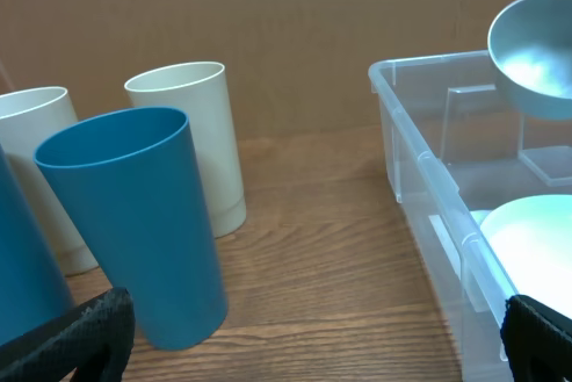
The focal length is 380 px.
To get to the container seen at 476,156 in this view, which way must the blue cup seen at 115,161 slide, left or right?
right
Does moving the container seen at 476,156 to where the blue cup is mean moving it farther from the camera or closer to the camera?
closer
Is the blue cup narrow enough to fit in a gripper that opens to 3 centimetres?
No
